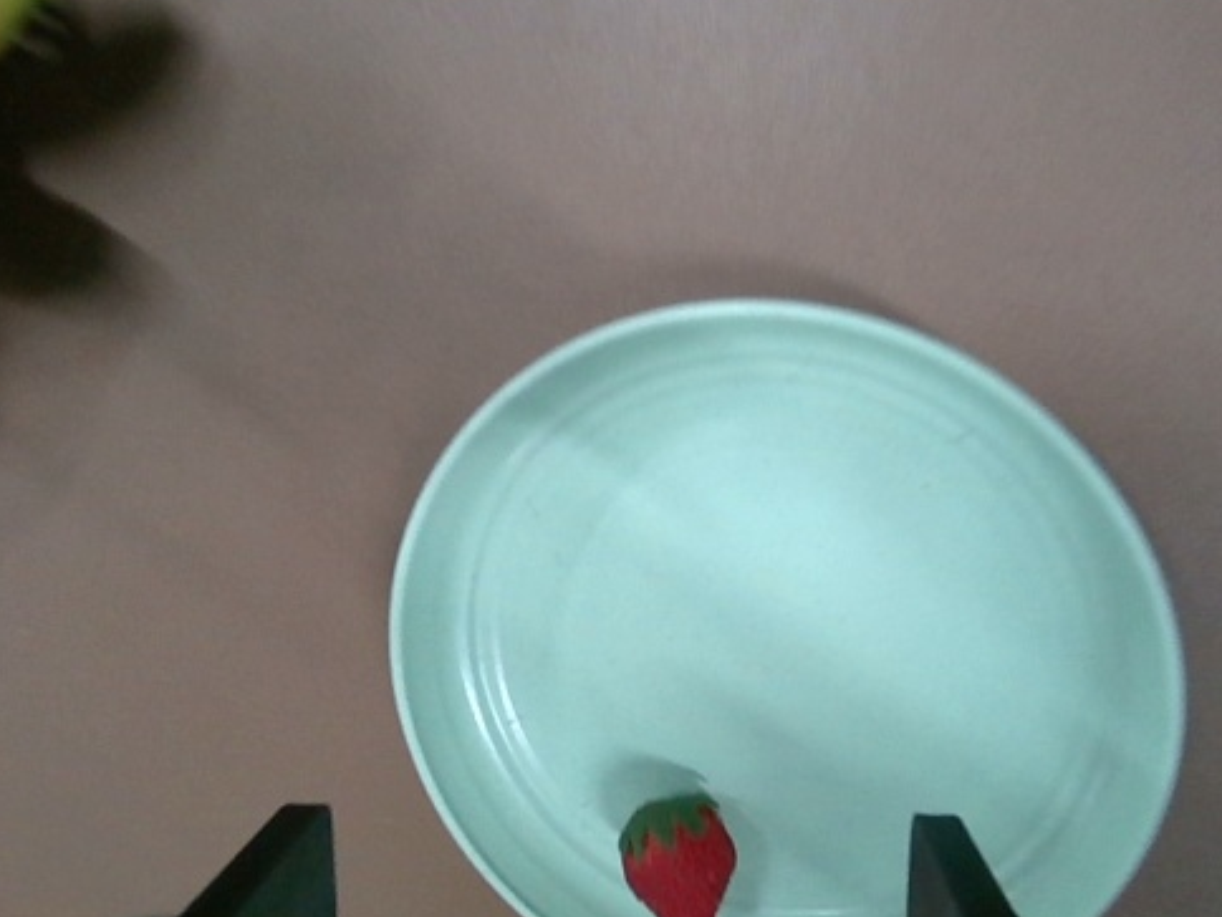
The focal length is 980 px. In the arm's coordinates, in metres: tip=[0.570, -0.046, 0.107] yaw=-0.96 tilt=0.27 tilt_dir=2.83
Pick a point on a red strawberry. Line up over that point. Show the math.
Red strawberry: pixel (680, 855)
Spot straight below the gripper: (730, 633)
Error right in the image ≈ -0.012 m
Error up in the image ≈ -0.060 m
Image right, in the arm's axes = (cos(yaw), sin(yaw)) = (cos(-0.96), sin(-0.96)) = (0.574, -0.819)
Image up, in the arm's axes = (-sin(yaw), cos(yaw)) = (0.819, 0.574)
Move = error right * image right + error up * image up = -0.012 * (0.574, -0.819) + (-0.060) * (0.819, 0.574) = (-0.056, -0.025) m
Target = tip + move = (0.570, -0.046) + (-0.056, -0.025) = (0.514, -0.071) m
Distance to move = sqrt((-0.056)^2 + (-0.025)^2) = 0.061 m
Lined up before moving (within 0.02 m)? 0.061 >= 0.02, so no
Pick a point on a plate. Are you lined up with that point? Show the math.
Plate: pixel (758, 551)
Spot straight below the gripper: (730, 633)
Error right in the image ≈ 0.007 m
Error up in the image ≈ 0.024 m
Image right, in the arm's axes = (cos(yaw), sin(yaw)) = (cos(-0.96), sin(-0.96)) = (0.574, -0.819)
Image up, in the arm's axes = (-sin(yaw), cos(yaw)) = (0.819, 0.574)
Move = error right * image right + error up * image up = 0.007 * (0.574, -0.819) + 0.024 * (0.819, 0.574) = (0.024, 0.008) m
Target = tip + move = (0.570, -0.046) + (0.024, 0.008) = (0.594, -0.038) m
Distance to move = sqrt(0.024^2 + 0.008^2) = 0.025 m
Lined up (within 0.02 m)? 0.025 >= 0.02, so no
